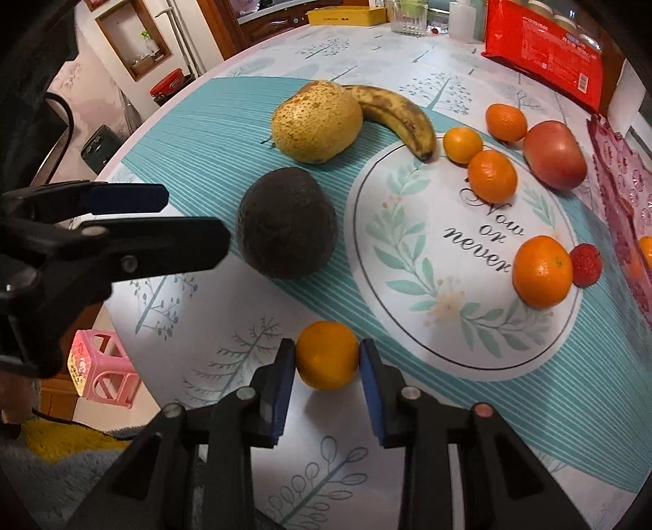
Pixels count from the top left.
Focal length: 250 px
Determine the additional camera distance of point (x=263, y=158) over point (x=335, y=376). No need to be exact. ~9 centimetres
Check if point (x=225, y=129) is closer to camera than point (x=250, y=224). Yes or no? no
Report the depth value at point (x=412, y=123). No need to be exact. ~16 centimetres
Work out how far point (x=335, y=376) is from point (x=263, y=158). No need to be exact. ~19 centimetres
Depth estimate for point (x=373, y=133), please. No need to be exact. ~19 centimetres
